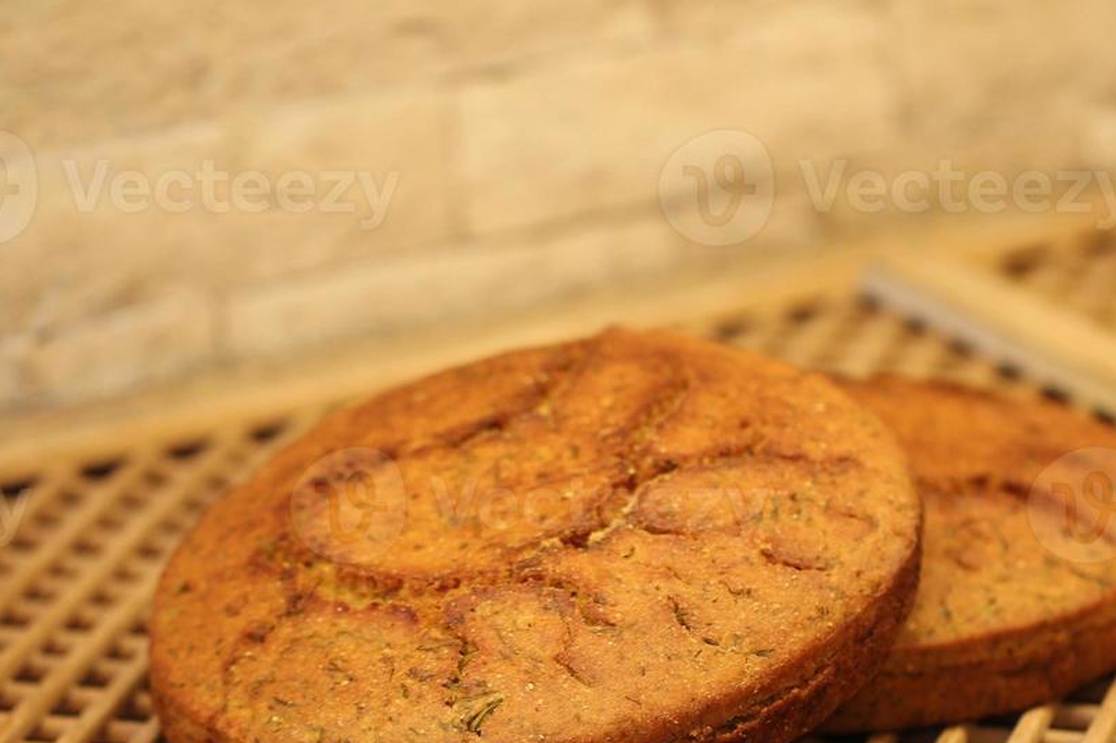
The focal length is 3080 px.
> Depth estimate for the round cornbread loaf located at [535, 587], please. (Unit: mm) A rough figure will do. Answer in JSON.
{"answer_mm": 689}
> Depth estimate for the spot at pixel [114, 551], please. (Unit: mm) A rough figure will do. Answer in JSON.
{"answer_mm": 792}
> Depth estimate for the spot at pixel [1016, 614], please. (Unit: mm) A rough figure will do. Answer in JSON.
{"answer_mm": 712}
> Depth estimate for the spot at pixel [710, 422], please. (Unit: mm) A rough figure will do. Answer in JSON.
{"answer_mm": 725}
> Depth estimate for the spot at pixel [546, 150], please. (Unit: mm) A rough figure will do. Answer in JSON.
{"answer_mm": 900}
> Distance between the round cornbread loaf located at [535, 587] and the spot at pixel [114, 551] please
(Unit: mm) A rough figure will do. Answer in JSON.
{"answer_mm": 156}
